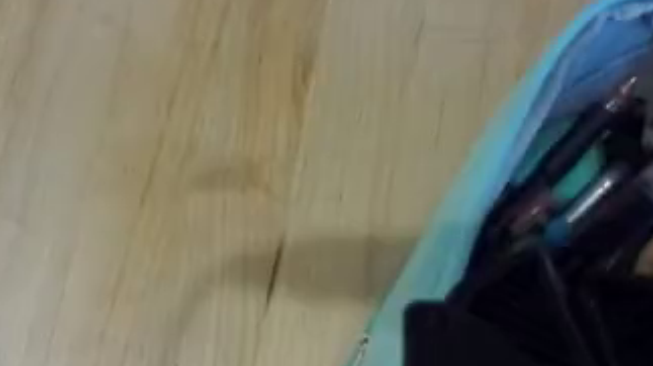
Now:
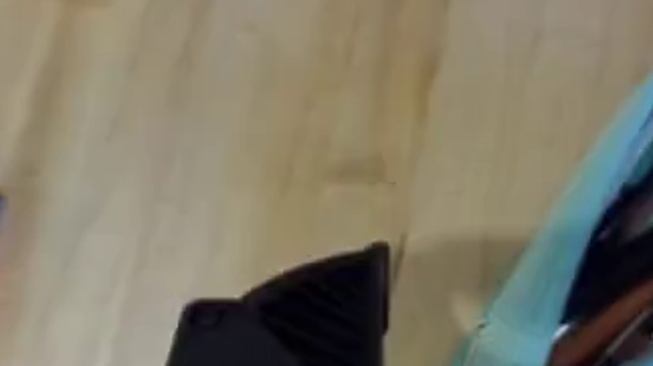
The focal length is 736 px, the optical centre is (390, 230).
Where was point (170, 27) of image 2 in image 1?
[6, 16]
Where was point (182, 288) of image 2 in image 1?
[25, 315]
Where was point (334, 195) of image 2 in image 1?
[202, 202]
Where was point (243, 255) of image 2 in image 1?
[97, 274]
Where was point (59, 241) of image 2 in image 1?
out of view
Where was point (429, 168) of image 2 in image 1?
[307, 171]
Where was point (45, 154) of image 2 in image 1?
out of view
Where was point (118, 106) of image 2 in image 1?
out of view
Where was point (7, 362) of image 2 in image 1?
out of view
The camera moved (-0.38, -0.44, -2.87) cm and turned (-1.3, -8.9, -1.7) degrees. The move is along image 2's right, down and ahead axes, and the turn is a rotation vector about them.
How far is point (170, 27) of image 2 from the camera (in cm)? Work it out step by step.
Match in image 1: (6, 16)
Lens distortion: small
Without the rotation = (6, 16) rotated by (1.3, 8.9, 1.7) degrees = (146, 3)
Disparity in x = 146 - 170 = -24 px
Pixels from centre = 146 - 390 = -244 px
Depth = (focal length * move right - pixels from centre * move ahead) / disparity = (736 * (-0.38) - (-244) * (-2.87)) / (-24) = (-279.68 - 700.28) / (-24) = -979.96 / (-24) = 40.8 cm
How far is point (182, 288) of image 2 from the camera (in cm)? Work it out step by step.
Match in image 1: (25, 315)
Lens distortion: small
Without the rotation = (25, 315) rotated by (1.3, 8.9, 1.7) degrees = (157, 285)
Disparity in x = 157 - 182 = -25 px
Pixels from centre = 157 - 390 = -233 px
Depth = (focal length * move right - pixels from centre * move ahead) / disparity = (736 * (-0.38) - (-233) * (-2.87)) / (-25) = (-279.68 - 668.71) / (-25) = -948.39 / (-25) = 37.9 cm
